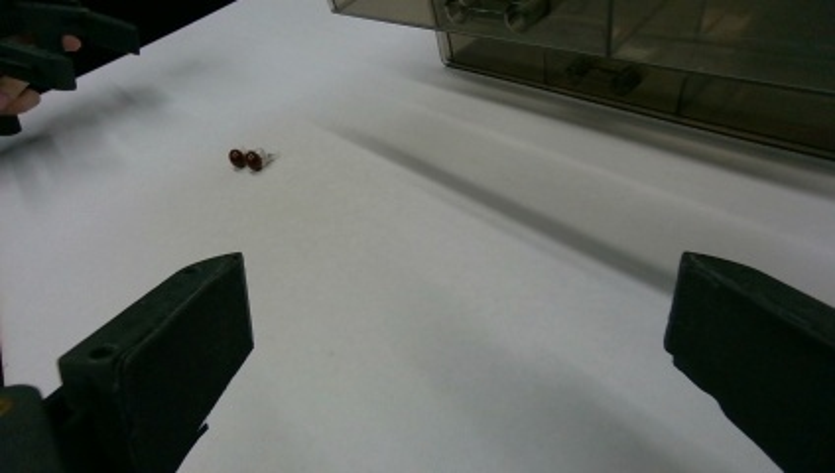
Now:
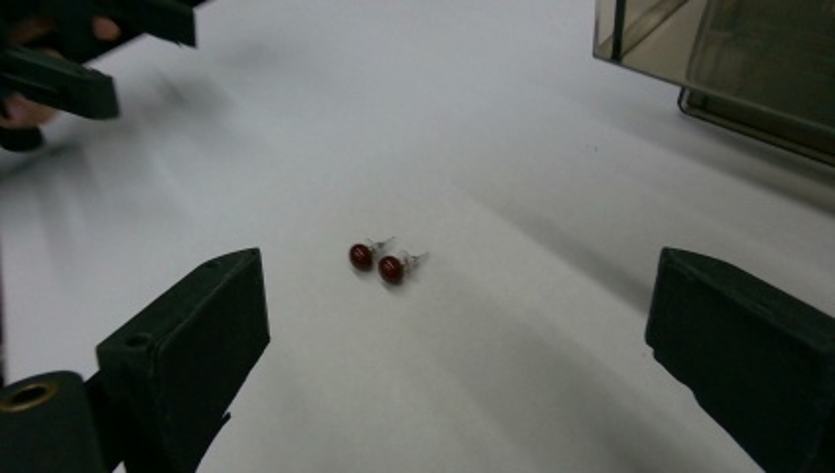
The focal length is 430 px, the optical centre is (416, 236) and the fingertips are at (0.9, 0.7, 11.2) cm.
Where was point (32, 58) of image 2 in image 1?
[14, 46]
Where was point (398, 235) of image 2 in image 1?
[265, 148]
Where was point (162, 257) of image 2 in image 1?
[110, 187]
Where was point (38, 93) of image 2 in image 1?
[17, 69]
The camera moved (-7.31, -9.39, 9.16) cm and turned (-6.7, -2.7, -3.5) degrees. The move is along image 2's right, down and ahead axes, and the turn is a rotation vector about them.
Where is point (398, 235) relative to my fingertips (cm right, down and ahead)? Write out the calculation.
In image 1: (265, 148)
Lens distortion: small
With the camera's turn undone = (265, 148) rotated by (6.7, 2.7, 3.5) degrees = (290, 87)
Disparity in y = 87 - 235 = -148 px
Pixels from centre = 87 - 236 = -149 px
Depth = (focal length * move down - pixels from centre * move ahead) / disparity = (430 * (-9.39) - (-149) * 9.16) / (-148) = (-4037.7 - (-1364.84)) / (-148) = -2672.86 / (-148) = 18.1 cm
Right of the camera = (x - centre x) * depth / focal length = (398 - 416) * 18.1 / 430 = -0.8 cm
Down from the camera = (y - centre y) * depth / focal length = (235 - 236) * 18.1 / 430 = 0.0 cm
Offset = (right, down, depth) - fingertips = (-0.8, 0.0, 18.1) - (0.9, 0.7, 11.2) = (-1.7, -0.7, 6.9) cm
Is that point where the fingertips would close? no
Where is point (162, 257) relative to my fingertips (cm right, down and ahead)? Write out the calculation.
In image 1: (110, 187)
Lens distortion: small
With the camera's turn undone = (110, 187) rotated by (6.7, 2.7, 3.5) degrees = (138, 120)
Disparity in y = 120 - 257 = -137 px
Pixels from centre = 120 - 236 = -116 px
Depth = (focal length * move down - pixels from centre * move ahead) / disparity = (430 * (-9.39) - (-116) * 9.16) / (-137) = (-4037.7 - (-1062.56)) / (-137) = -2975.14 / (-137) = 21.7 cm
Right of the camera = (x - centre x) * depth / focal length = (162 - 416) * 21.7 / 430 = -12.8 cm
Down from the camera = (y - centre y) * depth / focal length = (257 - 236) * 21.7 / 430 = 1.1 cm
Offset = (right, down, depth) - fingertips = (-12.8, 1.1, 21.7) - (0.9, 0.7, 11.2) = (-13.7, 0.4, 10.5) cm
Is that point where the fingertips would close? no
